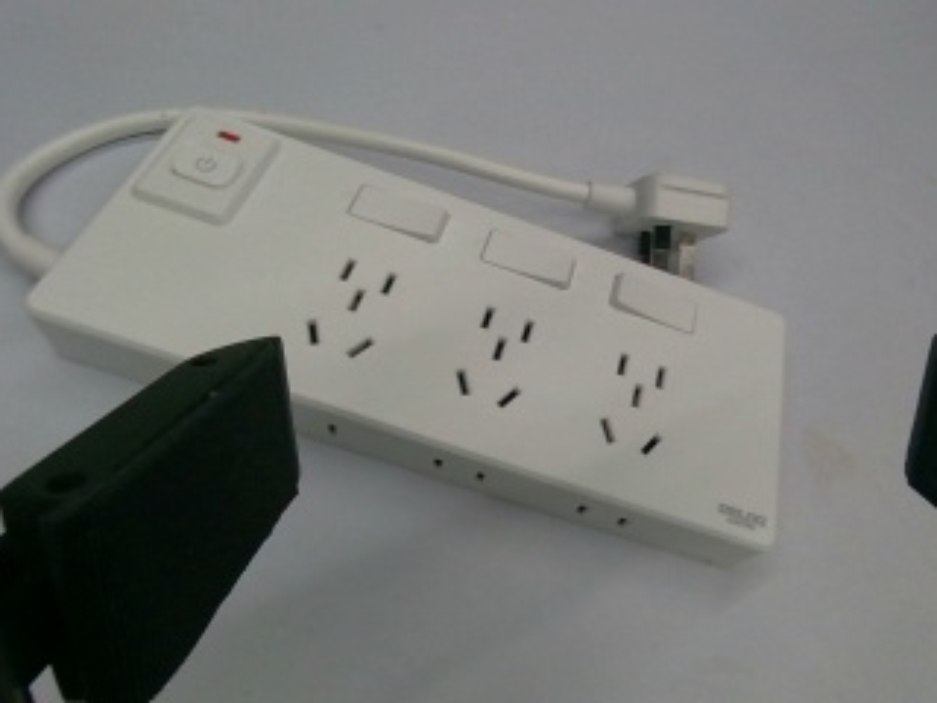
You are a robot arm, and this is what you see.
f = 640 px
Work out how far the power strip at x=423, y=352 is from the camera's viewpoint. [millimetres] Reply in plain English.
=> From where the picture was taken, the power strip at x=423, y=352 is about 183 mm away.
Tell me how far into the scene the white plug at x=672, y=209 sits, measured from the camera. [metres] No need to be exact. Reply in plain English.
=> From the viewpoint of this photo, the white plug at x=672, y=209 is 0.22 m away.
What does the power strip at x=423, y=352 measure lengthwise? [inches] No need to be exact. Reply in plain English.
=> End to end, the power strip at x=423, y=352 spans about 10 in.
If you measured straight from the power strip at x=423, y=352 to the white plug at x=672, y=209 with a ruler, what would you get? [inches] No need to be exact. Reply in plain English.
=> Going straight from the power strip at x=423, y=352 to the white plug at x=672, y=209 covers 4 in.
